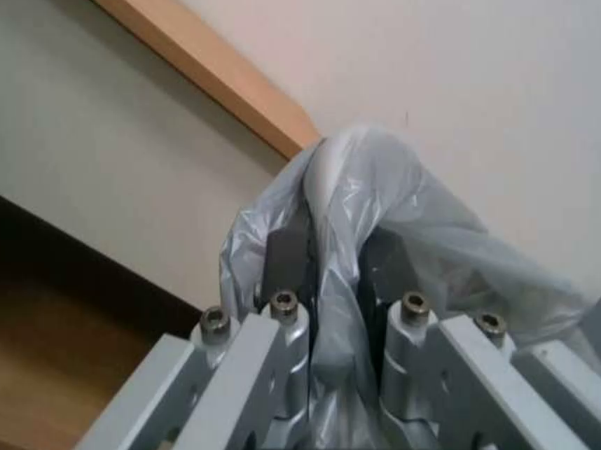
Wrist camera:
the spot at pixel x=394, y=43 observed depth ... 60 cm
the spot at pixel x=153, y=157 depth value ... 27 cm
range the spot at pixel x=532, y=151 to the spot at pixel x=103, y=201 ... 77 cm
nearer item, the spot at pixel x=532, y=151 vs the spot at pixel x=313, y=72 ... The spot at pixel x=313, y=72
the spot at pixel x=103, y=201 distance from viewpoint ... 28 cm
